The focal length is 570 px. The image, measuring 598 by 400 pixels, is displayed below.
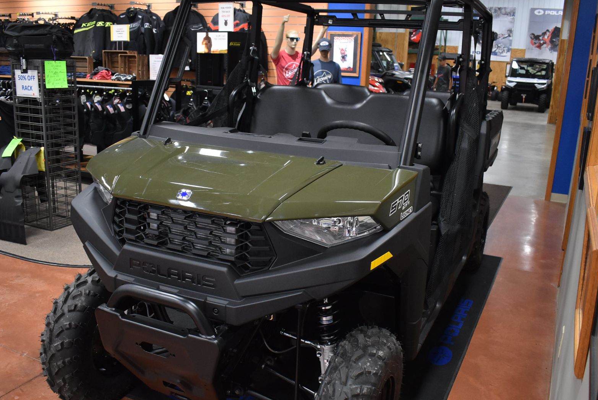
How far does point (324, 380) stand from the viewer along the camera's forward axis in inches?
74.5

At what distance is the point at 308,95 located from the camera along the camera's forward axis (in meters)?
3.12

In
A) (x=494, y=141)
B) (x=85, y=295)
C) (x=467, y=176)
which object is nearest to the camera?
(x=85, y=295)

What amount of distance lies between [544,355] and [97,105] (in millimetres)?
5448

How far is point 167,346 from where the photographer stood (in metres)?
1.83

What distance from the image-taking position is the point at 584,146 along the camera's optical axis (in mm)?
3256

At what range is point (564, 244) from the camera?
4441mm

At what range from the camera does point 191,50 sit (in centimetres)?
765

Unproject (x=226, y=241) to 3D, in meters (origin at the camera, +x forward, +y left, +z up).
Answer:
(1.83, 0.23, -0.13)

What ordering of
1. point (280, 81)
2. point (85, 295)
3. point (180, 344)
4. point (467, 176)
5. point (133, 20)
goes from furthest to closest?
point (133, 20), point (280, 81), point (467, 176), point (85, 295), point (180, 344)

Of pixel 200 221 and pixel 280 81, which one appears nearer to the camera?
pixel 200 221

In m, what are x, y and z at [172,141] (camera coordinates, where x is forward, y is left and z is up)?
(2.43, 0.53, 0.25)

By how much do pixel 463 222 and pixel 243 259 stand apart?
5.20 ft

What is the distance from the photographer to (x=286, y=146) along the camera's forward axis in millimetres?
2263

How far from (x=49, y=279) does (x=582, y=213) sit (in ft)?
10.7

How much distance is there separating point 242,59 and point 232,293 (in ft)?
5.78

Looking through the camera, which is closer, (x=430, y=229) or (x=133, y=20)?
(x=430, y=229)

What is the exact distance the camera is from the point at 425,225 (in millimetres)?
2194

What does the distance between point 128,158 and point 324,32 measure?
3.64 m

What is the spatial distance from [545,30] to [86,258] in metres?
18.3

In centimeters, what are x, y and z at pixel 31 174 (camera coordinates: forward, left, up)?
(471, 220, 21)

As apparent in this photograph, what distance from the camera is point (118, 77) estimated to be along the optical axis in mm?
6793
